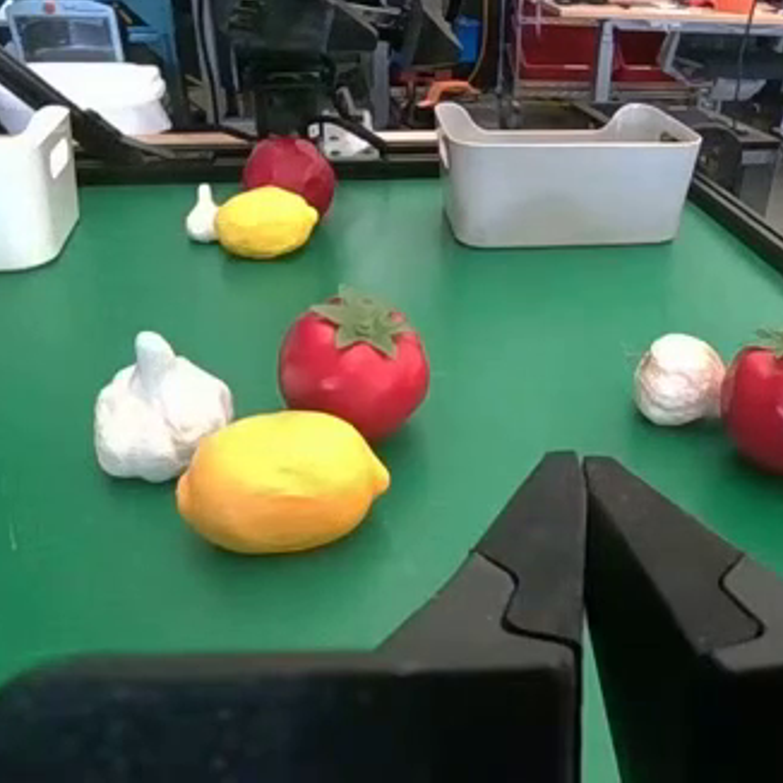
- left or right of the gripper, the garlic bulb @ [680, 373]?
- right
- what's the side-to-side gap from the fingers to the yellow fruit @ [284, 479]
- 93 mm to the left
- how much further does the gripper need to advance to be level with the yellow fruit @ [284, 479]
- 158 mm
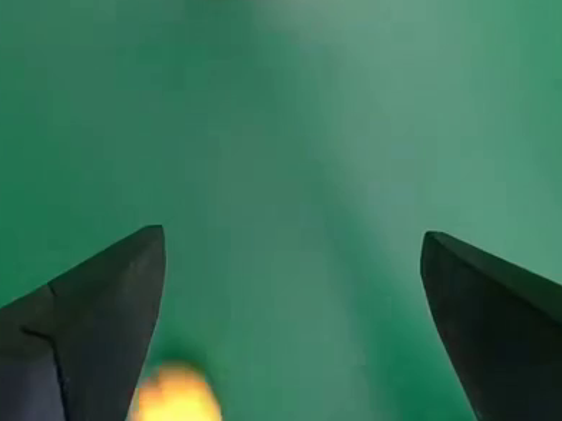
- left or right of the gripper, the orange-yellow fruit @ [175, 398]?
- left
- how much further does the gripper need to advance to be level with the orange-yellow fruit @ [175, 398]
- 98 mm
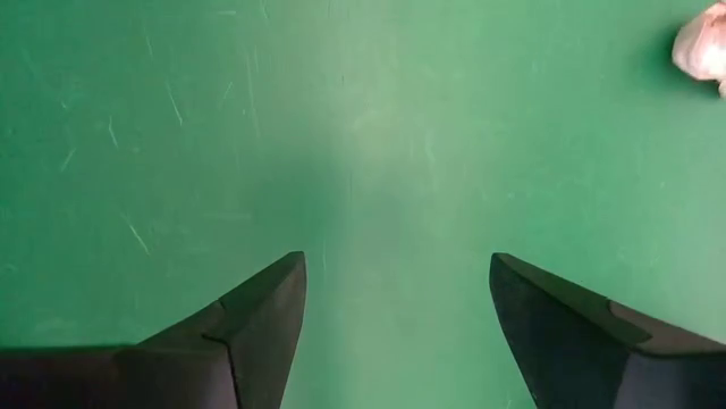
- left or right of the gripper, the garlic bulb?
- right
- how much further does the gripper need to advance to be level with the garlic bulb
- 143 mm
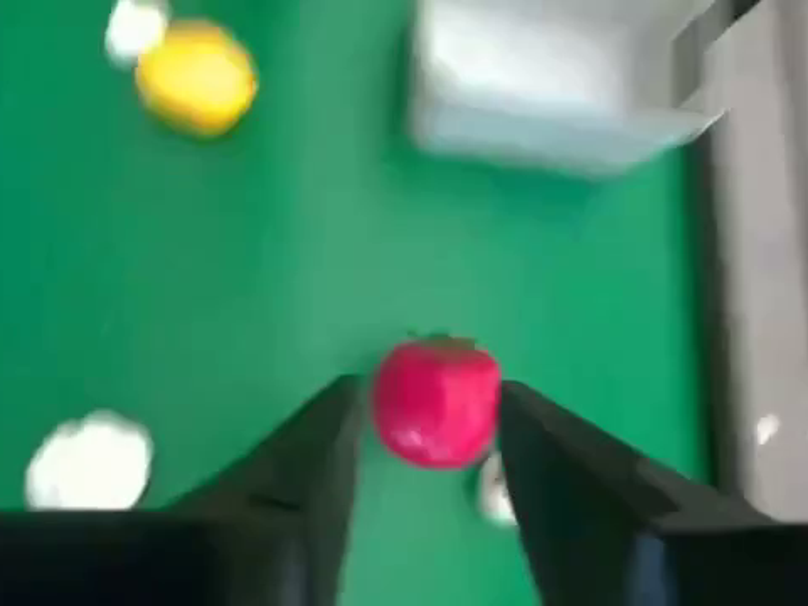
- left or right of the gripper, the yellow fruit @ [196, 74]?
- left
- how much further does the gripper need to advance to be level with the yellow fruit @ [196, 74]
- 254 mm
